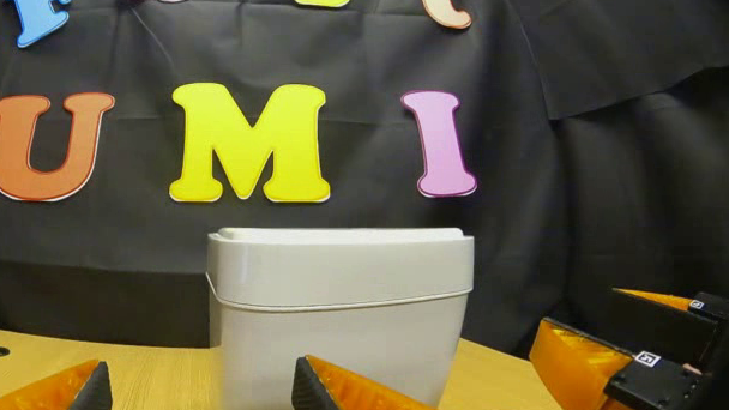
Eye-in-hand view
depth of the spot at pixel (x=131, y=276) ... 57.7 centimetres.
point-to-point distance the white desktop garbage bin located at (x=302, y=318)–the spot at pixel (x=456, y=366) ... 52.8 centimetres.
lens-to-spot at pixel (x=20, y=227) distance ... 50.0 centimetres.
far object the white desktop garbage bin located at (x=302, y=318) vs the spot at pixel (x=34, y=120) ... The spot at pixel (x=34, y=120).
